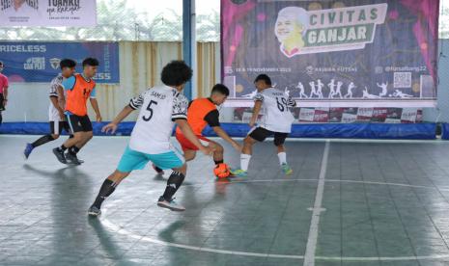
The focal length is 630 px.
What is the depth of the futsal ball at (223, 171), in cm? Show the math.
Edges: (213, 170), (230, 170)
Physical size ≈ 28.7 cm
Apparent size = 230 − 213 = 17 px
Depth = focal length × physical size / apparent size = 630 × 28.7 / 17 = 1063.6 cm
